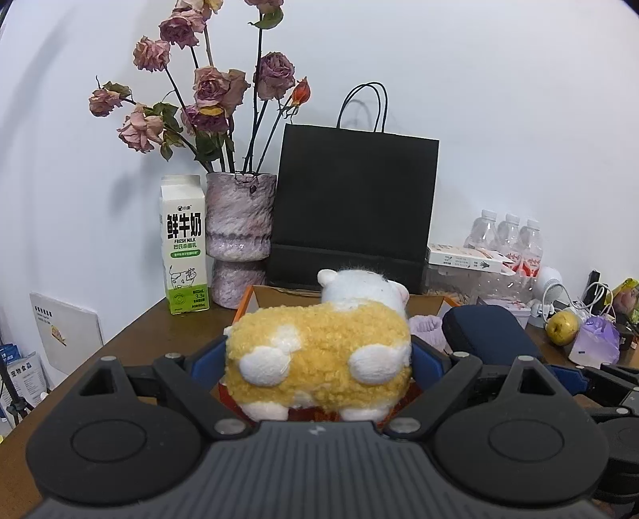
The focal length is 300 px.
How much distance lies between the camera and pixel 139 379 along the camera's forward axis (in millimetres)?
82

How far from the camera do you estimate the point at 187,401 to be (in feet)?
0.222

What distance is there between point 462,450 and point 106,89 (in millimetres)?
614

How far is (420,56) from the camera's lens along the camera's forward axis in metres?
0.470

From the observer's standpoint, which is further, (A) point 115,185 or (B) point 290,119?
(A) point 115,185

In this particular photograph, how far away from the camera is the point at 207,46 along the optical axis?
1.169 ft

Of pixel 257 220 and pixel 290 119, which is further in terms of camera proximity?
pixel 290 119

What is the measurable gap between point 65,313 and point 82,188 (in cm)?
42.0

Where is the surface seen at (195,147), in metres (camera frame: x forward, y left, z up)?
(0.443, 0.205, 0.199)

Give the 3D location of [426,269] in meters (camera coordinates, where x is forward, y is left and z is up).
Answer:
(0.477, -0.181, -0.005)

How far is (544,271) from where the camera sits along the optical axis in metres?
0.523

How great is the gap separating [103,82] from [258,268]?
0.670m

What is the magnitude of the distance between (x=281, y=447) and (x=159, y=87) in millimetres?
738

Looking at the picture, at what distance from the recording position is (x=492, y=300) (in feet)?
1.636

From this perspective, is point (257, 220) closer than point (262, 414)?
No

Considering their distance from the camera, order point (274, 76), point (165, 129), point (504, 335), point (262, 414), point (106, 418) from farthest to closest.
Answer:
point (165, 129) > point (274, 76) > point (504, 335) > point (262, 414) > point (106, 418)

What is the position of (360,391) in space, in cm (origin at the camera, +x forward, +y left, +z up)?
(11.5, -1.8, -5.2)

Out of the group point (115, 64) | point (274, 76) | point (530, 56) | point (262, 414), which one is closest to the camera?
point (262, 414)

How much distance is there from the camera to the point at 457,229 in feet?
1.845

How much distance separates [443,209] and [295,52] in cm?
44.0

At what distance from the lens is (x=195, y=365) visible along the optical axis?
103mm

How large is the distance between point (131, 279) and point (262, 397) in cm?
70.0

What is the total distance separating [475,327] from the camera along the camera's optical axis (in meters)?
0.179
